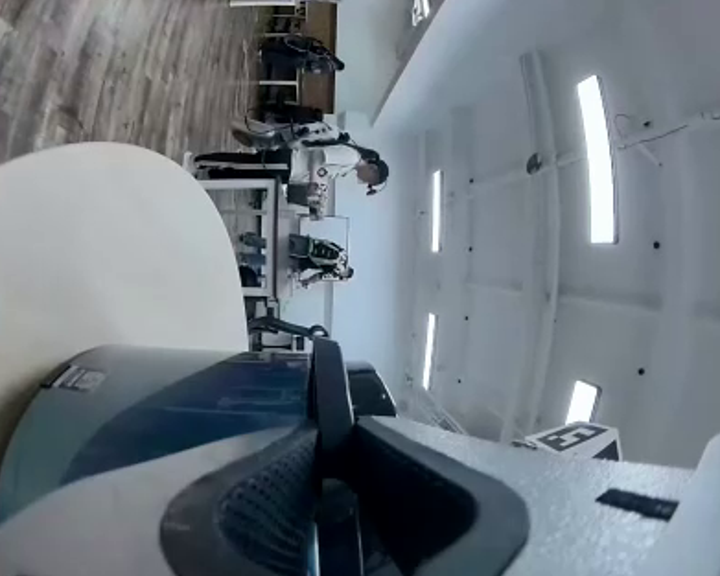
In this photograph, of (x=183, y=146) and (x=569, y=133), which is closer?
(x=183, y=146)

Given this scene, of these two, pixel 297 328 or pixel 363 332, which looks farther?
pixel 363 332

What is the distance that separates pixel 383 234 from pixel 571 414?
415.7 centimetres

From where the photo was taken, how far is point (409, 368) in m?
5.578

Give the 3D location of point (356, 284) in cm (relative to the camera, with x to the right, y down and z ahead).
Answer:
(-6.7, -7.0, 525.6)

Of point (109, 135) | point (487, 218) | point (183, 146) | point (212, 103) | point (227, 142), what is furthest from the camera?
point (487, 218)

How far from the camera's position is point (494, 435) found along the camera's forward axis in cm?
348.8

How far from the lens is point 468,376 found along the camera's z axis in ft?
13.718

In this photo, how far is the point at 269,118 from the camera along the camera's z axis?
4.611m

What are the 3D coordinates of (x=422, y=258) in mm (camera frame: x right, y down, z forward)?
(1211, -566, 5317)

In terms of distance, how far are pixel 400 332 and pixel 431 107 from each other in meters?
4.151

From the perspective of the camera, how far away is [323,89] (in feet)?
15.685

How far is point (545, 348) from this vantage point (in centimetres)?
279.5

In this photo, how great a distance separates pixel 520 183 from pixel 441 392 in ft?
12.014

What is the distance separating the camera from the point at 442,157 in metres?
4.691

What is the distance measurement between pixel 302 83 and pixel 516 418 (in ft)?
21.568

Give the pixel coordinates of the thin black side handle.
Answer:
(330, 380)

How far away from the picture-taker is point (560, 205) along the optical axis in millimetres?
2720
